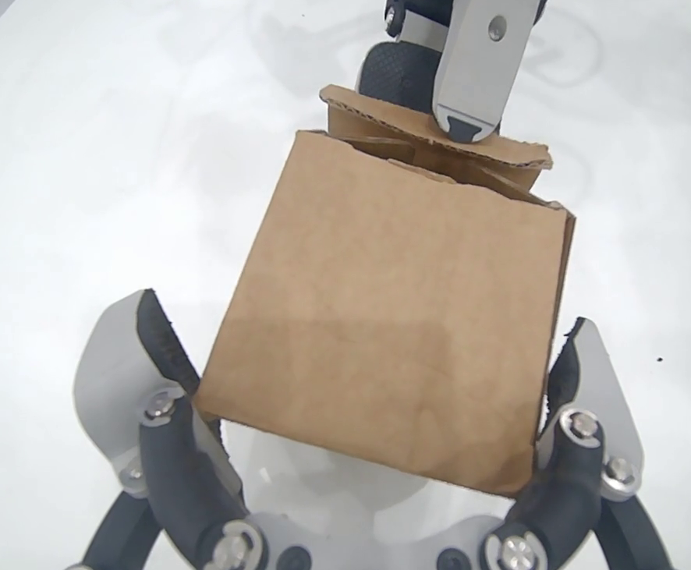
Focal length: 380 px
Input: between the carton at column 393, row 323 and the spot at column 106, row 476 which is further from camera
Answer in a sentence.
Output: Measured from the camera, the farther of the carton at column 393, row 323 and the spot at column 106, row 476 is the spot at column 106, row 476.
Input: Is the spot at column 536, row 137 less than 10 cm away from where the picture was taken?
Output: No.
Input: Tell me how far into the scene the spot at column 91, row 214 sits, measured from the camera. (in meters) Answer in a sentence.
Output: The spot at column 91, row 214 lies at roughly 0.190 m from the camera.
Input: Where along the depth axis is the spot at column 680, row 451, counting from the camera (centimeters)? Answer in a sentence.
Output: From where the picture was taken, the spot at column 680, row 451 is about 15.3 cm away.
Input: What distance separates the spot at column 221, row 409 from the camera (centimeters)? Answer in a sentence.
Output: The camera sees the spot at column 221, row 409 at a depth of 8.6 cm.
